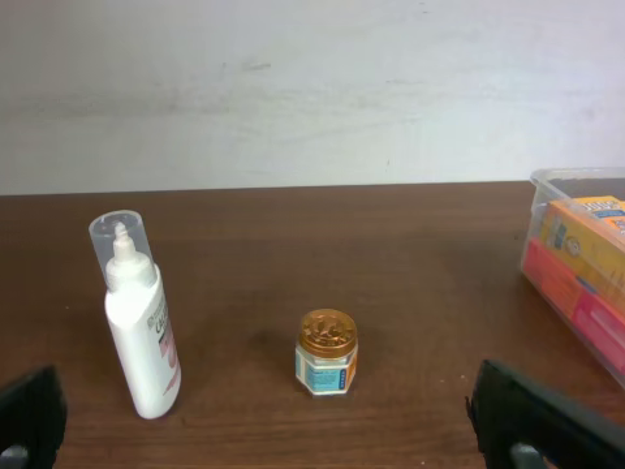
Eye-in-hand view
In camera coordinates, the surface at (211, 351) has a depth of 33.7cm.
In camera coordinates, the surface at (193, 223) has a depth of 52.8cm.
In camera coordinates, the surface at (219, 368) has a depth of 32.2cm.
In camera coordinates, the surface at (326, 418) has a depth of 28.7cm.
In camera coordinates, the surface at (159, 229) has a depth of 51.1cm.
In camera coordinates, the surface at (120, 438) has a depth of 26.6cm.
